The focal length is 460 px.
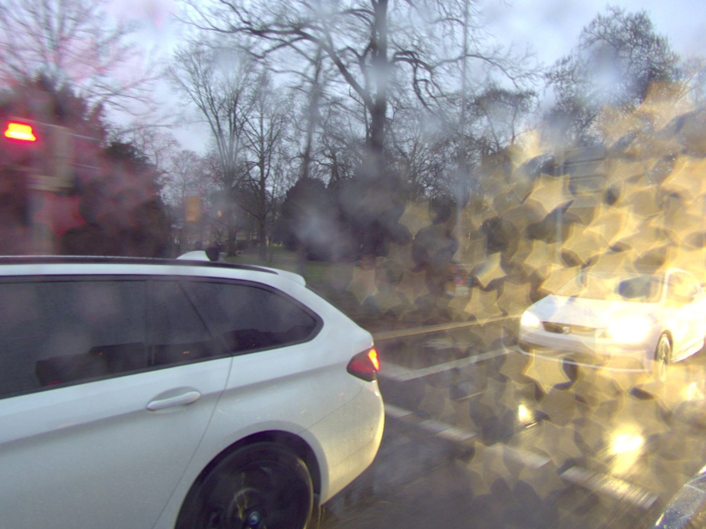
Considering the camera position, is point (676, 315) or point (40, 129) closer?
point (40, 129)

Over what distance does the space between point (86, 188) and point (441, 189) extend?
2518 cm

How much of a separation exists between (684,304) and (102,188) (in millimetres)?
22315

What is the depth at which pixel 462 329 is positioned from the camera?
10.5m

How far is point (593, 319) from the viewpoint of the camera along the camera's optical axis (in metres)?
6.03

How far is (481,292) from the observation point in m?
13.7

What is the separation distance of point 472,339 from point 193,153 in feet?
27.8

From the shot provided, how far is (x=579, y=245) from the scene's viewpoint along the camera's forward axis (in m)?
21.5

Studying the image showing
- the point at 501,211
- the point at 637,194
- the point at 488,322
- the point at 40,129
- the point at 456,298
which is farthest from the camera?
the point at 637,194

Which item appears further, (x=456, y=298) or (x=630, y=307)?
(x=456, y=298)

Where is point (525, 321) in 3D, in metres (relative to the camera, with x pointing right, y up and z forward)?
(2.46, -0.79, 6.70)

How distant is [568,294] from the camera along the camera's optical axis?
707cm

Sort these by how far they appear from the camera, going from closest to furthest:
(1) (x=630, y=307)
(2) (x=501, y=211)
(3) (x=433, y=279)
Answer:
(1) (x=630, y=307) < (3) (x=433, y=279) < (2) (x=501, y=211)

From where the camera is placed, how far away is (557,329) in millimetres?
6314

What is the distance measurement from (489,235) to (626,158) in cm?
1106

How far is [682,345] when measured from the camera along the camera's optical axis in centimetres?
645

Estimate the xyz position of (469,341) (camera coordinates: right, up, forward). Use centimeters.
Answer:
(304, -193, 1222)

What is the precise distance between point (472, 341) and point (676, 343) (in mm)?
6284

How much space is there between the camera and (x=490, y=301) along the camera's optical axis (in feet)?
39.6

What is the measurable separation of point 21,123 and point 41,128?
0.22m

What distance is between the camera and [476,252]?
49.7ft

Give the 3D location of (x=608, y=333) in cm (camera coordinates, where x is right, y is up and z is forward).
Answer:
(323, -84, 600)
